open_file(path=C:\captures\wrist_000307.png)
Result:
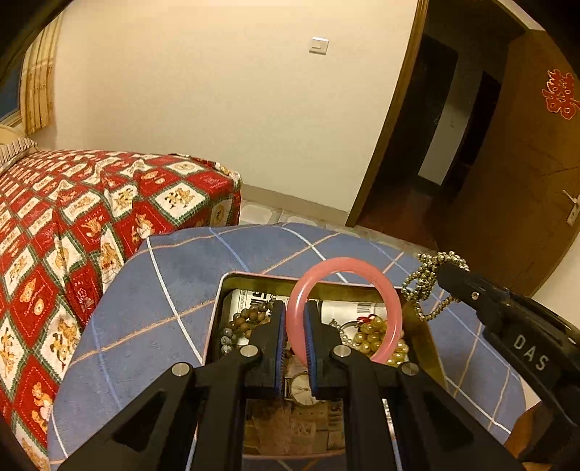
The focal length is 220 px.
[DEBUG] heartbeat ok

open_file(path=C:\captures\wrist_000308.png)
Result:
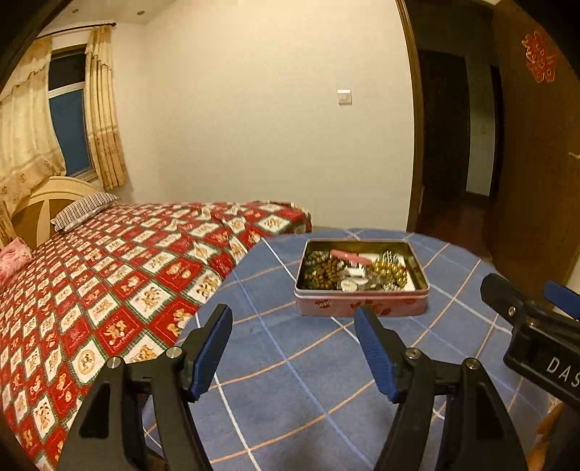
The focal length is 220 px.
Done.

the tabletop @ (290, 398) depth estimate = 21 centimeters
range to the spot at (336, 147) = 134 centimeters
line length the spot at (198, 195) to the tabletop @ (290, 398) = 209 centimeters
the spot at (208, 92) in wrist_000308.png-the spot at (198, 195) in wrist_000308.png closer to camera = The spot at (208, 92) in wrist_000308.png
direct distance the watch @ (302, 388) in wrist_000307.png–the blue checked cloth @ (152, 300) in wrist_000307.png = 16 centimeters
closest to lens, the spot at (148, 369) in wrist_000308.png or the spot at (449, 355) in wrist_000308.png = The spot at (148, 369) in wrist_000308.png
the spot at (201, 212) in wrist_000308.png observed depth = 77 centimeters
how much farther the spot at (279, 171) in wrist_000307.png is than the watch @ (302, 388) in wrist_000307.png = 114 centimeters
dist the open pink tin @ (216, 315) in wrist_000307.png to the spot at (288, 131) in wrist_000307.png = 120 centimeters
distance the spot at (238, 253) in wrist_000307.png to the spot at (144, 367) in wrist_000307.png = 16 centimeters
